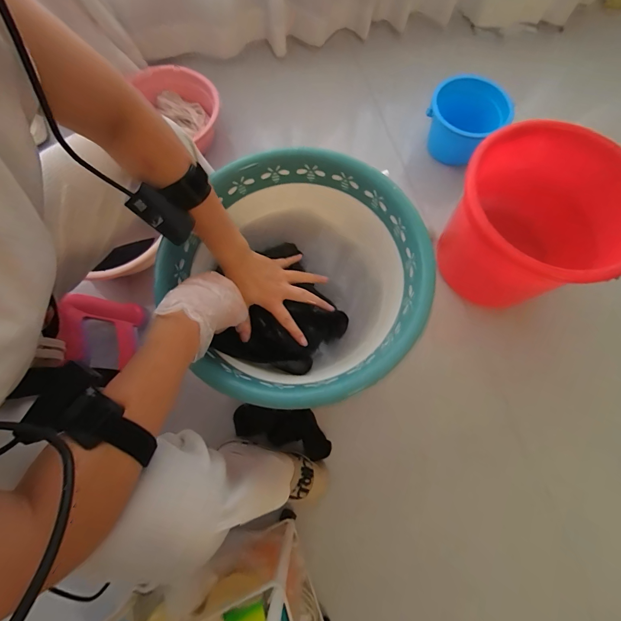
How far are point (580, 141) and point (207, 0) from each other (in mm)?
1001

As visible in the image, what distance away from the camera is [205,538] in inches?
13.08

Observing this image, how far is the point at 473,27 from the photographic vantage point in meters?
1.103

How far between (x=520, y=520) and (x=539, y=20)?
1.539 metres

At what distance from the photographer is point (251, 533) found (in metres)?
0.652

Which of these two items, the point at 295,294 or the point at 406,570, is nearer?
the point at 295,294

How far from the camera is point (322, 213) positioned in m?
0.617

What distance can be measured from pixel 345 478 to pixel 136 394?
0.728 metres

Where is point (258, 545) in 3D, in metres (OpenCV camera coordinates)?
(-0.091, 0.411, 0.633)

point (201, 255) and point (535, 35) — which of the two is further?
point (535, 35)

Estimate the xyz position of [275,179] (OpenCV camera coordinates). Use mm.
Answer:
(-56, -213, 534)

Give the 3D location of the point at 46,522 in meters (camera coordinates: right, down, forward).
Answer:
(-0.172, 0.137, 0.234)

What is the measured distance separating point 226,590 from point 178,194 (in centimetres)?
62.3

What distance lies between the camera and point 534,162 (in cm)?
68.9

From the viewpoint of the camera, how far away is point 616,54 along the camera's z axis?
3.671ft

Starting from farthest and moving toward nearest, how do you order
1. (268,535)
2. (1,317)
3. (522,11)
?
(522,11)
(268,535)
(1,317)

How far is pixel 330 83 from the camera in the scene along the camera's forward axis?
1066mm

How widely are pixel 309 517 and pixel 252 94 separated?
1.240m

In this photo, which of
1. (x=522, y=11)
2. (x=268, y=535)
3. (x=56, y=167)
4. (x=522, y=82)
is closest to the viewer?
(x=56, y=167)

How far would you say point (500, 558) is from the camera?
2.575 ft

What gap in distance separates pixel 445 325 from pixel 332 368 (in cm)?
75.1

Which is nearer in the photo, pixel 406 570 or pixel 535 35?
pixel 406 570

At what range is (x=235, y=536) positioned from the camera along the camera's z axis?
0.647 metres
